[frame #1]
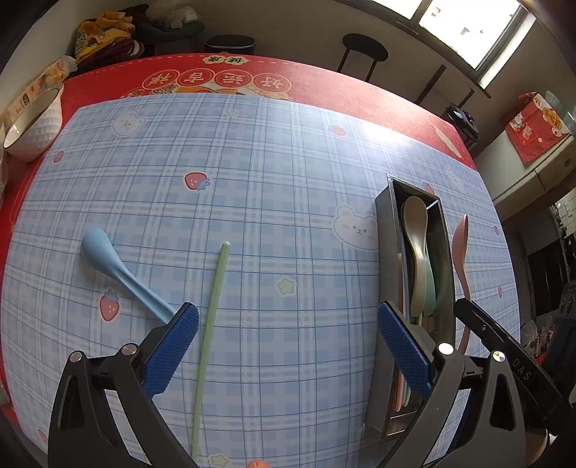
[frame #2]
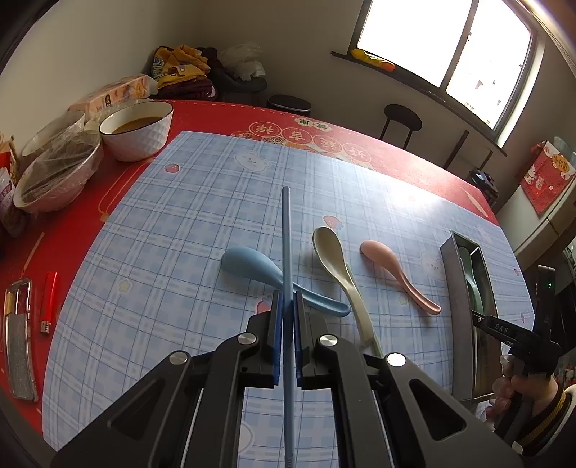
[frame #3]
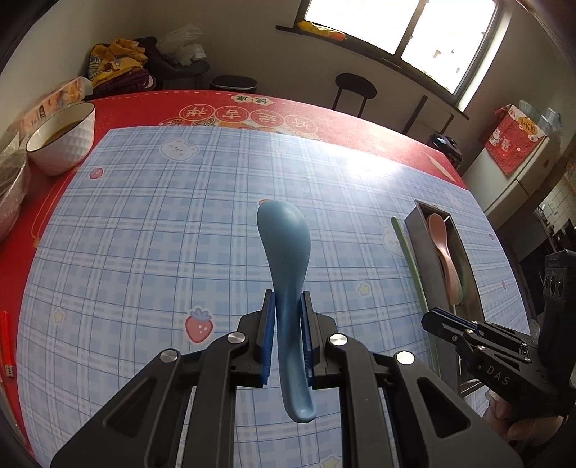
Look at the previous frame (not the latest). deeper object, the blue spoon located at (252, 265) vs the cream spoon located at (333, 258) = The cream spoon.
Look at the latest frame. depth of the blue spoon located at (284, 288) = 4.9 inches.
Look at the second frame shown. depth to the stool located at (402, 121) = 40.5 inches.
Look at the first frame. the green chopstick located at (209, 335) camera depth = 6.6 inches.
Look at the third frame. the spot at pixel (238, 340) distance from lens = 3.0 inches.
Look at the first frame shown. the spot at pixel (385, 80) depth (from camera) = 38.7 inches.
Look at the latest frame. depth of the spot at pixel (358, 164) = 15.0 inches.
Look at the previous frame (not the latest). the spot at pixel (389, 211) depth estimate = 14.2 inches.
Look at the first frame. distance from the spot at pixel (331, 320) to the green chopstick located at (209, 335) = 4.4 inches.
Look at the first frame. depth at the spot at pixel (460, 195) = 13.5 inches.
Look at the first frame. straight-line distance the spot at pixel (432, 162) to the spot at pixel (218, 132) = 15.4 inches.
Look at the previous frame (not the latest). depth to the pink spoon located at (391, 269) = 10.5 inches.
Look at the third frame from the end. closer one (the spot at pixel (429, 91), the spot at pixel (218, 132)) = The spot at pixel (218, 132).
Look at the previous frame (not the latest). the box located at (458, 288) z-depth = 10.0 inches.
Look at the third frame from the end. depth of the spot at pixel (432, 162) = 13.9 inches.
